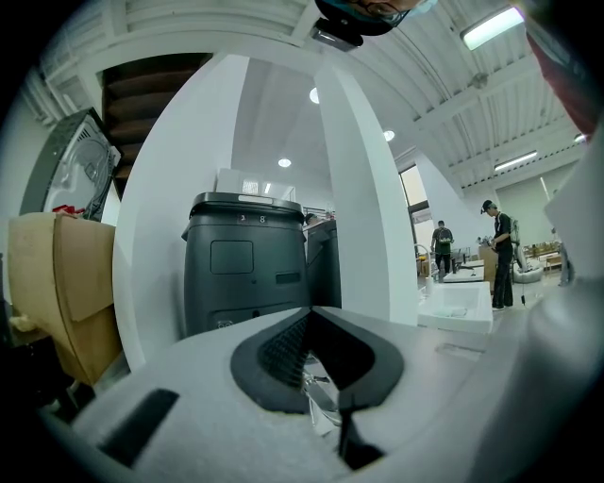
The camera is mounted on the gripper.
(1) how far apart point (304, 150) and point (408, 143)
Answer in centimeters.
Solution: Roughly 382.2 centimeters in a straight line.
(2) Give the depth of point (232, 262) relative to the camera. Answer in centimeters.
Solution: Depth: 48.3 centimeters.
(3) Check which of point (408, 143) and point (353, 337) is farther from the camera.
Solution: Point (408, 143), I'd say.
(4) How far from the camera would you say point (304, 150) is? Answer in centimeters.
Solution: The camera is 477.9 centimeters from point (304, 150).
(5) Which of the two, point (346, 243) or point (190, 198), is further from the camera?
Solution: Probably point (190, 198).
